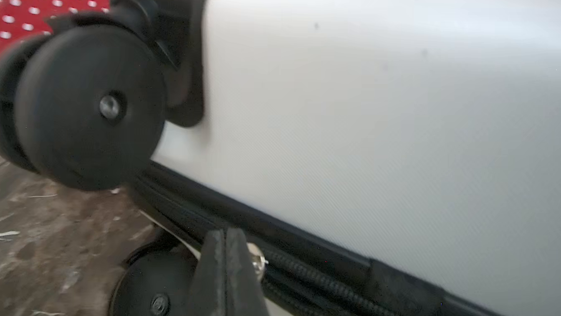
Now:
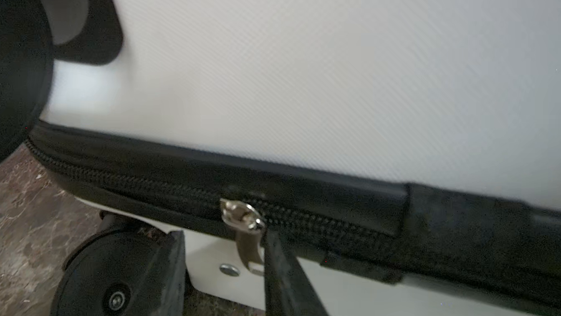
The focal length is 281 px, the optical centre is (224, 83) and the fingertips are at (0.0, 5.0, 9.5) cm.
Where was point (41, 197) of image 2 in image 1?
[118, 239]
